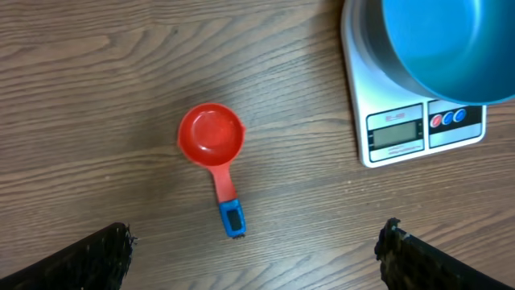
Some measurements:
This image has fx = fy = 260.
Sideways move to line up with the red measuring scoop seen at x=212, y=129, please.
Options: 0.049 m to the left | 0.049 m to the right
0.049 m to the left
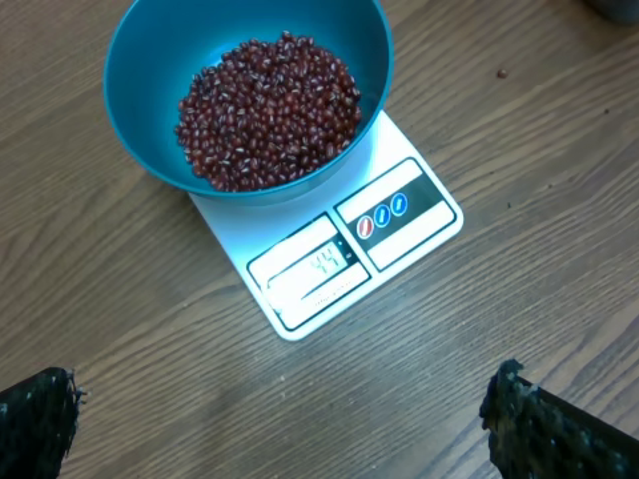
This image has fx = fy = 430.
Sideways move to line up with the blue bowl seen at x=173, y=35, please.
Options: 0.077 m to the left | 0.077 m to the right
0.077 m to the left
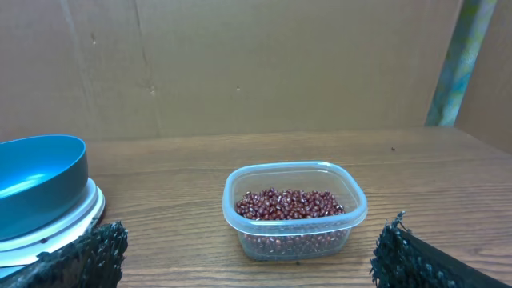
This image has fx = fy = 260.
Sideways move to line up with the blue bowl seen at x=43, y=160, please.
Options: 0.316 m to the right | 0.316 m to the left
0.316 m to the left
